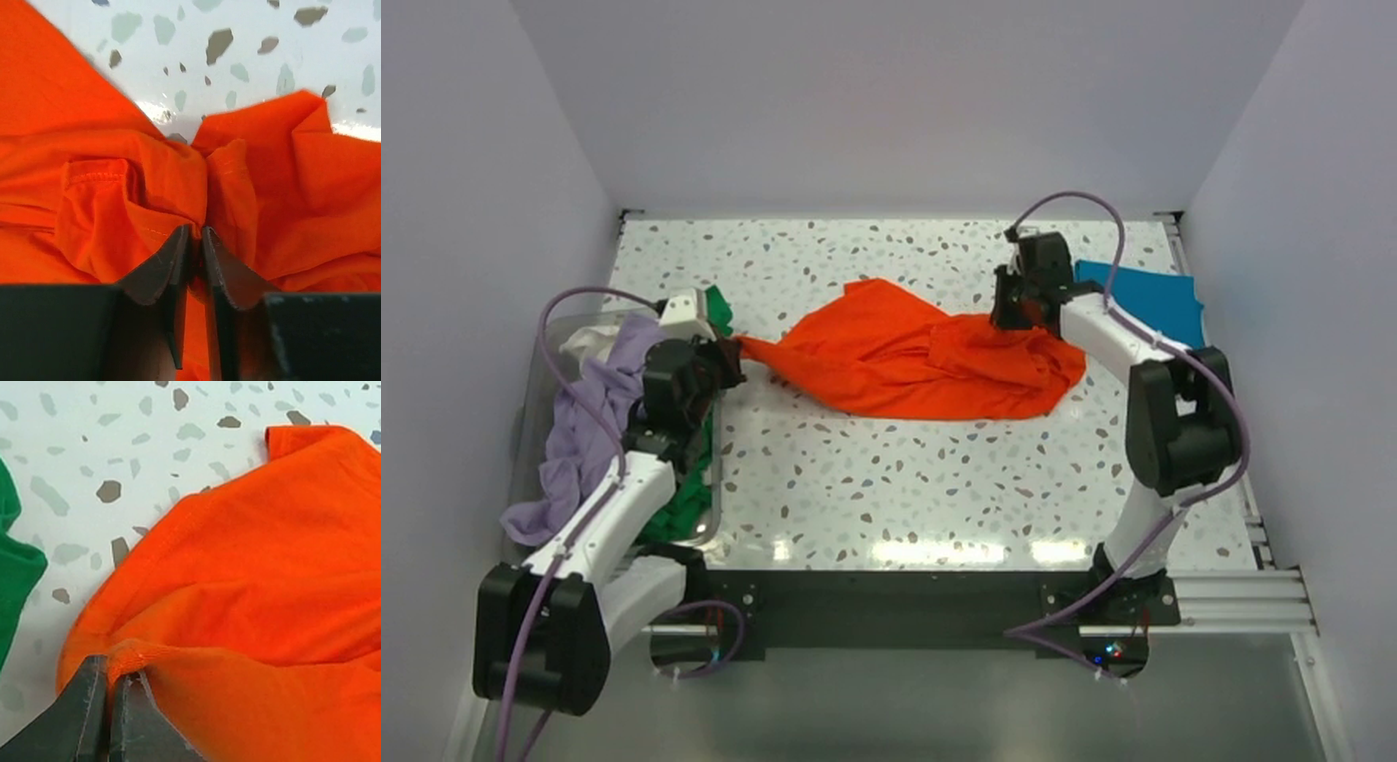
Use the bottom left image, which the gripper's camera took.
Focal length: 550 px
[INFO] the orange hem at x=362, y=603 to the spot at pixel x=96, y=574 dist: 17.2 cm
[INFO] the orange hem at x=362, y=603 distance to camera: 36.6 cm
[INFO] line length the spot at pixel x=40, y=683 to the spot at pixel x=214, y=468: 19.2 cm
